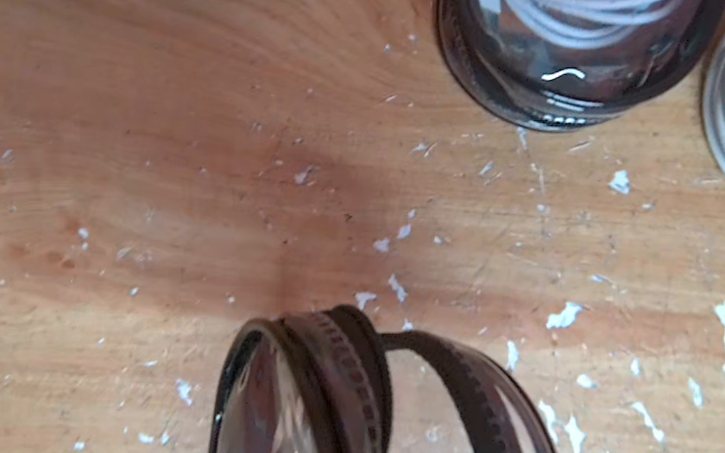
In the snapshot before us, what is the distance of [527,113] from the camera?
0.542ft

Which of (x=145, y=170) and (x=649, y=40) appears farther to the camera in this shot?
(x=145, y=170)

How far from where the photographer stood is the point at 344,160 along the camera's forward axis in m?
0.185

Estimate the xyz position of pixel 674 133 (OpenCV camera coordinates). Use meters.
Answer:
(0.101, -0.029, 0.188)

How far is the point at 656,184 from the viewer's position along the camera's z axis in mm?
188

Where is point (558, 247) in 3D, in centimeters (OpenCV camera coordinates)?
(6.2, 0.6, 18.6)

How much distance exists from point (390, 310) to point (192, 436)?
2.81 inches

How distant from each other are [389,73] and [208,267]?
82 mm

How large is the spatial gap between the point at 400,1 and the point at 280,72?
0.147ft

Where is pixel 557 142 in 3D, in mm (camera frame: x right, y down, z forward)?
(63, -26, 187)

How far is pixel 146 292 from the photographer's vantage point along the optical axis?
0.597ft

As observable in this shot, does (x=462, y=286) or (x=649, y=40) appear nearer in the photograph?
(x=649, y=40)

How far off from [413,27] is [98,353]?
139 mm

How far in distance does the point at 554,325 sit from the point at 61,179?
162 mm

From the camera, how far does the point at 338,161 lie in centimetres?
18.5

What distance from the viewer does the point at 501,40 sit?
0.163m

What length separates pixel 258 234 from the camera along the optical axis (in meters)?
0.183

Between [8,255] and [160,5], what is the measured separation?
0.088 m

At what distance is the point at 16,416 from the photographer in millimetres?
180

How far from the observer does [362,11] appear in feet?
0.610

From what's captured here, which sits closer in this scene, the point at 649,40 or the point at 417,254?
the point at 649,40
